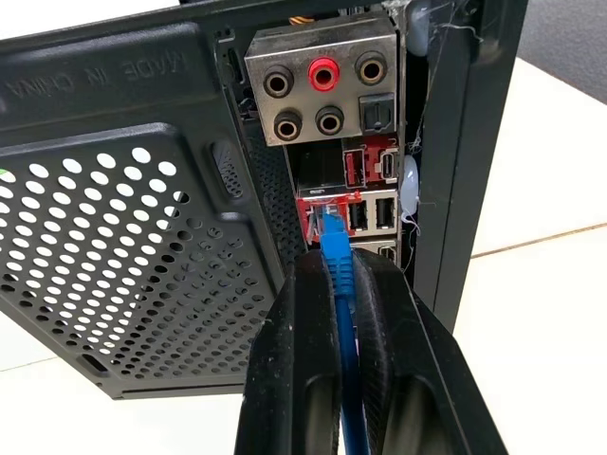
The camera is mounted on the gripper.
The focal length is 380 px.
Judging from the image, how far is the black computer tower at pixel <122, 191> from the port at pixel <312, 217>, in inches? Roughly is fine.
2

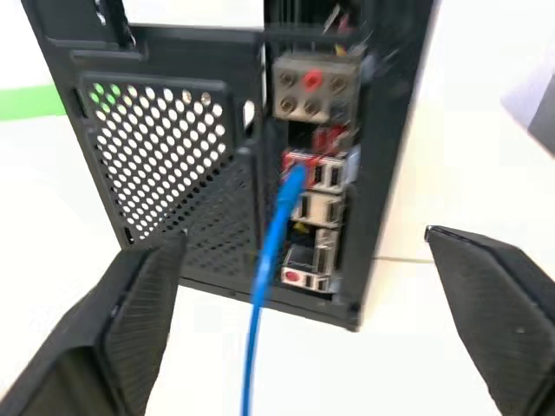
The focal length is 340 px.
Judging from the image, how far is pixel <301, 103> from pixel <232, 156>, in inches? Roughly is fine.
2

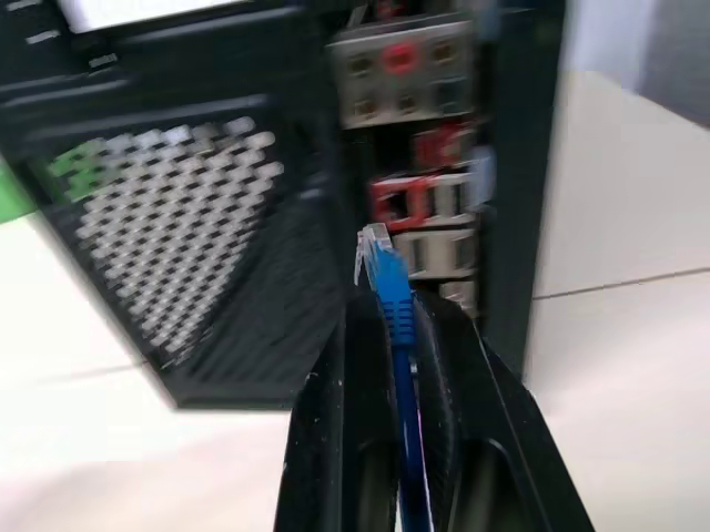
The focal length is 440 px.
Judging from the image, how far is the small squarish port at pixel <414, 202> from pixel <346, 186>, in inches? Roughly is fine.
1

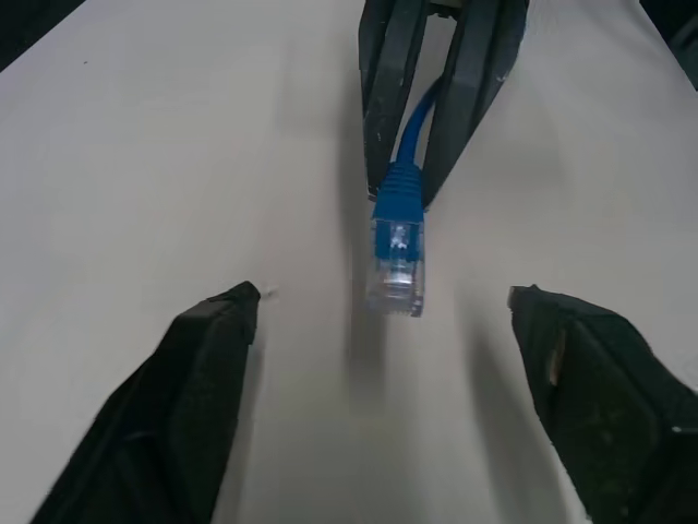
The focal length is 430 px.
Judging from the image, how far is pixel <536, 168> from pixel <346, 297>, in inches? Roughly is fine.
3

